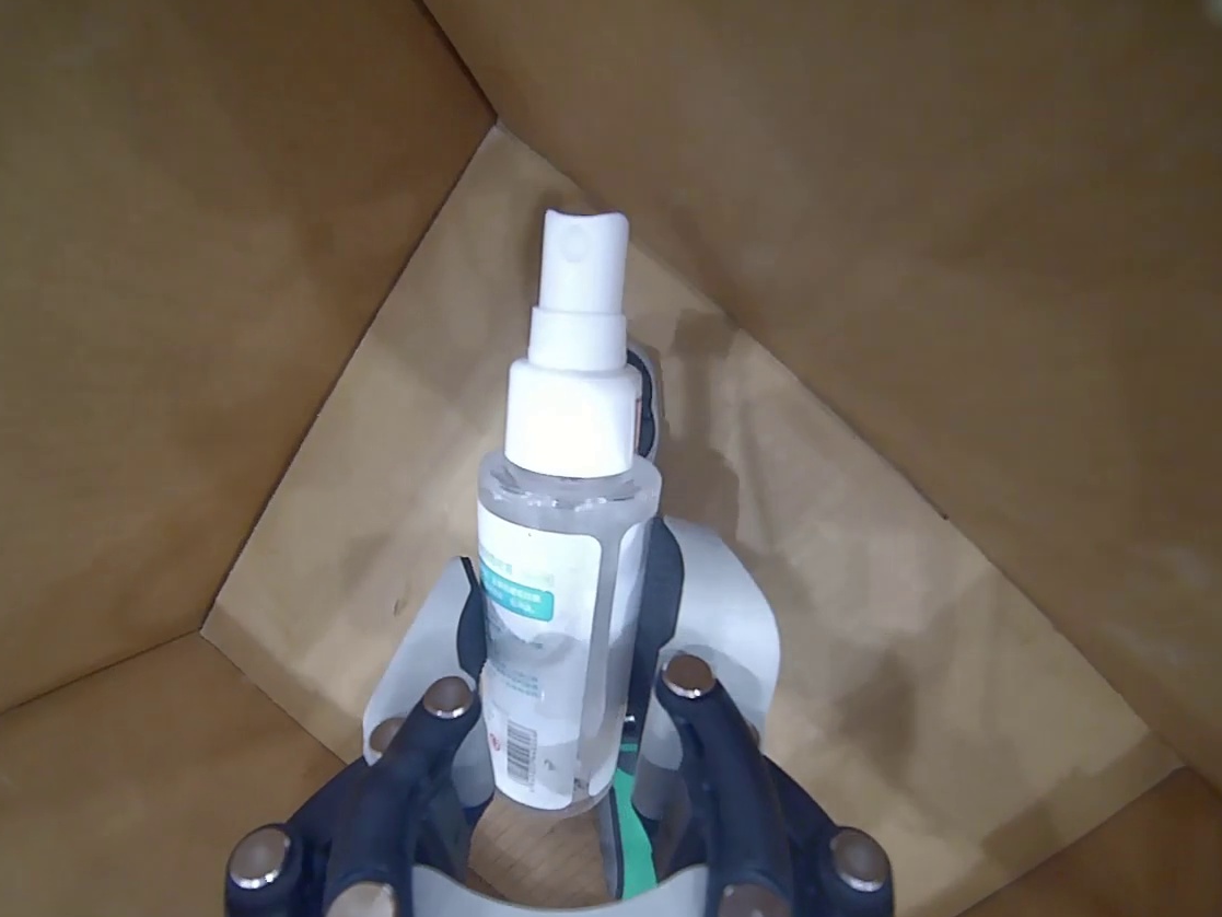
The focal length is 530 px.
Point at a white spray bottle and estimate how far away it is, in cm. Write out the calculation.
Location: (568, 500)
Opposite edges: (480, 496), (649, 523)
Size in the image = sqrt((649 - 480)^2 + (523 - 496)^2) = 171 px
Physical size: about 3.2 cm
Depth = focal length * physical size / size in the image = 530 * 3.2 / 171 = 9.9 cm
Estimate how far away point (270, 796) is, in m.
0.18
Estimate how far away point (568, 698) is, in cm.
10.9
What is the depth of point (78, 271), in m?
0.09
